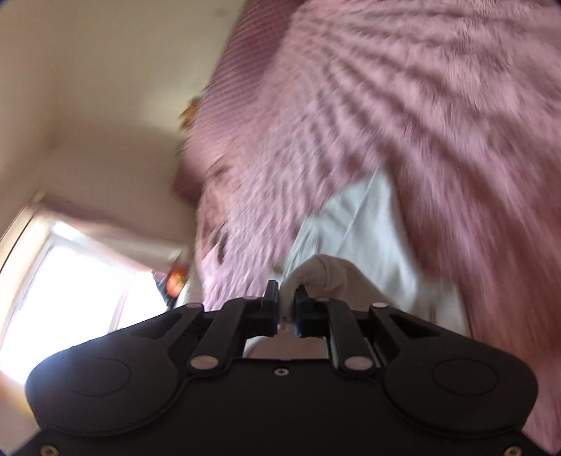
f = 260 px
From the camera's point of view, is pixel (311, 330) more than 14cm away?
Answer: No
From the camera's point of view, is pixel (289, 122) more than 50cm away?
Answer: Yes
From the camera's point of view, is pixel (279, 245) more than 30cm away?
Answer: Yes
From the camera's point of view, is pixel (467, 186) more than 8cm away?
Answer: Yes
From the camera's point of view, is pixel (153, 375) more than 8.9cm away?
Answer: No
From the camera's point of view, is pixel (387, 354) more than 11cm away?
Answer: No
